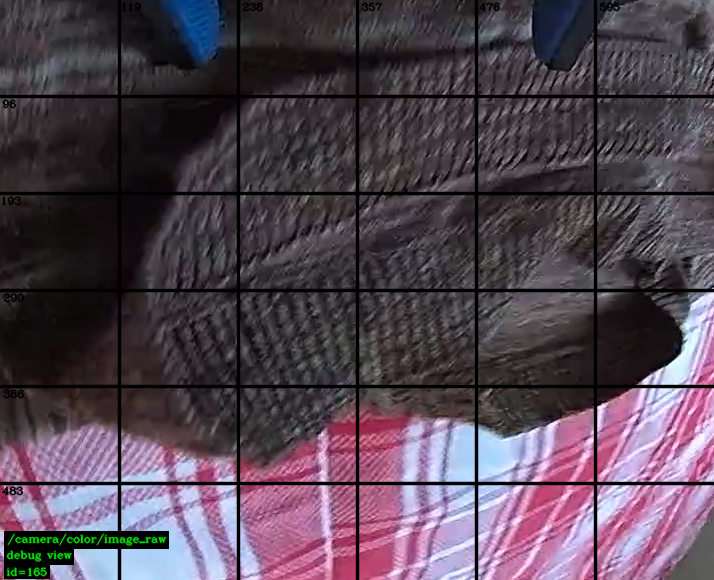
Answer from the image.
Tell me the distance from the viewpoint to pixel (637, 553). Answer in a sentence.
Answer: Pixel (637, 553) lies at roughly 651 mm from the camera.
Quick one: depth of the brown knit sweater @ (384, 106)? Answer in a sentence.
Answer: Seen from the camera, the brown knit sweater @ (384, 106) lies at a depth of 138 mm.
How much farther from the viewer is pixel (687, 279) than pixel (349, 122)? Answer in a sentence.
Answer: The camera's distance to pixel (687, 279) is greater than its distance to pixel (349, 122) by 142 mm.
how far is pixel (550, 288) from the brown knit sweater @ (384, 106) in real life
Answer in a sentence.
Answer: Measured point to point, the brown knit sweater @ (384, 106) and pixel (550, 288) are 118 mm apart.
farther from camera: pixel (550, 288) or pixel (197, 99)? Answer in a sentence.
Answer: Of the pair pixel (550, 288) and pixel (197, 99), the one farther out is pixel (550, 288).
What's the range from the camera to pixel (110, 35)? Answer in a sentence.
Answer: Looking through the camera, pixel (110, 35) is about 103 mm away.
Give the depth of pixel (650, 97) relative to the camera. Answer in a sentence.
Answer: Measured from the camera, pixel (650, 97) is 192 mm away.
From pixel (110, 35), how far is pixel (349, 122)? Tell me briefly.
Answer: Straight-line distance, pixel (110, 35) to pixel (349, 122): 57 mm.
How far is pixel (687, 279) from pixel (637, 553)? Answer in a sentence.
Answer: Going straight from pixel (687, 279) to pixel (637, 553) covers 532 mm.
